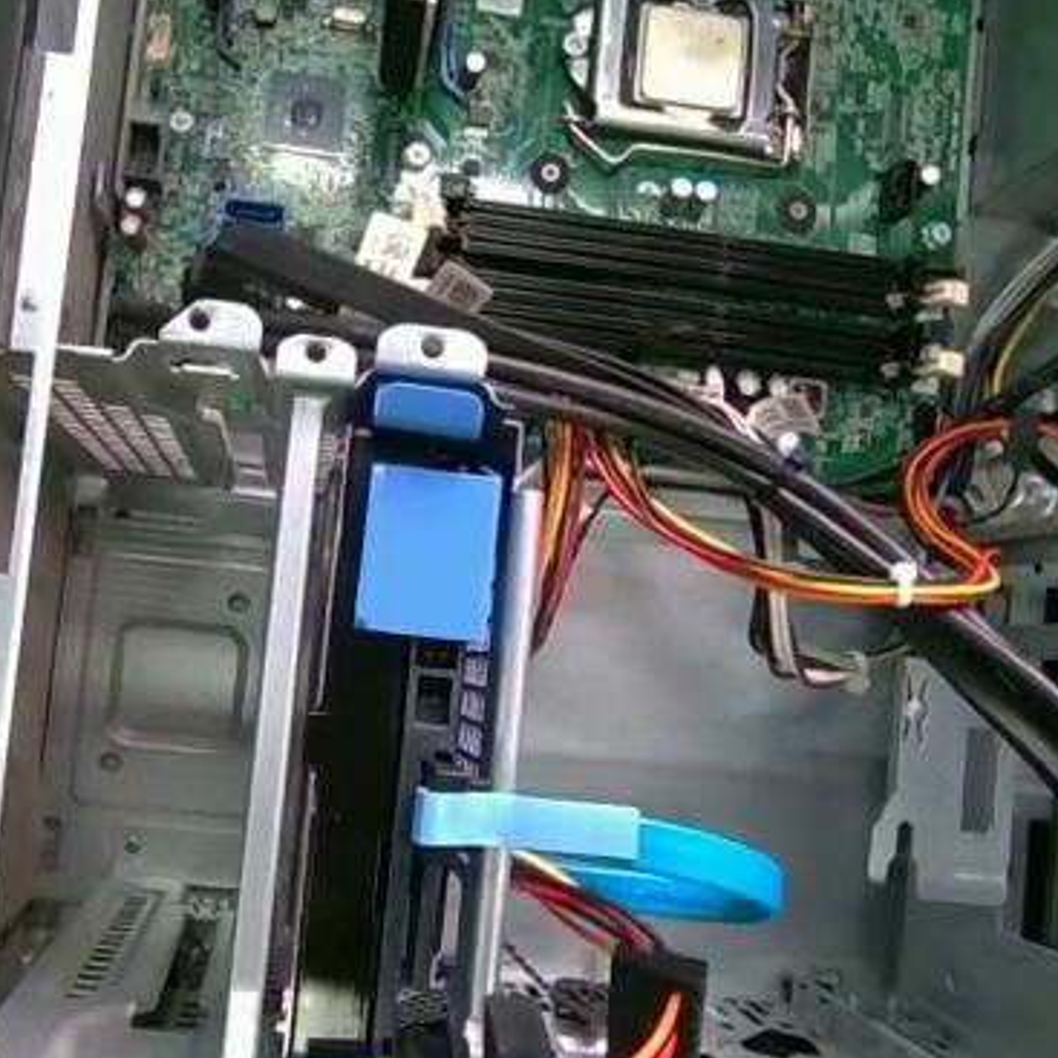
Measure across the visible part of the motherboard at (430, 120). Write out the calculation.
Actual span: about 24.5 cm
Edge pixels: (133, 84), (960, 186)
Span in pixels = sqrt((960 - 133)^2 + (186 - 84)^2) = 833 px
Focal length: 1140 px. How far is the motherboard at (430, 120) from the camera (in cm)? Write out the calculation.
Depth = focal length * actual span / span in pixels = 1140 * 24.5 / 833 = 33.5 cm
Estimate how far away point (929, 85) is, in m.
0.34
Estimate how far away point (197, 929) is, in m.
0.27
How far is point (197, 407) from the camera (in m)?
0.21
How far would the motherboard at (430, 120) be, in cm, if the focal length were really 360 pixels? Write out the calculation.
Depth = focal length * actual span / span in pixels = 360 * 24.5 / 833 = 10.6 cm
